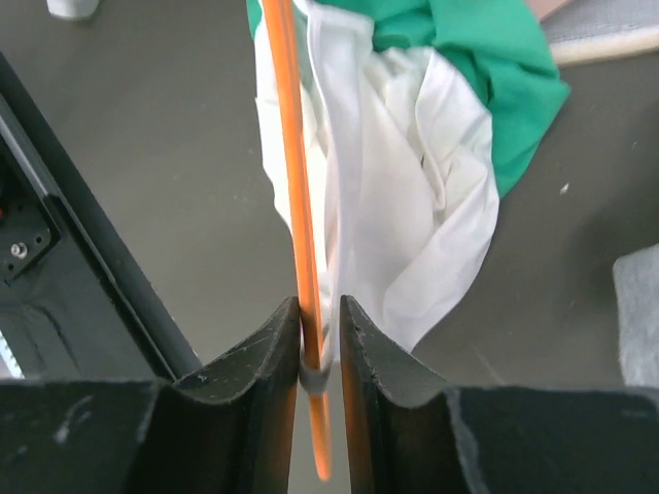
Prompt: Which side should I shove the green garment at [492, 40] from, left or right, so it slides out of the frame across the more distant side edge?
Response: right

Prompt: Would taping a card over the right half of the image leave the green garment at [492, 40] mostly uncovered?
Response: no

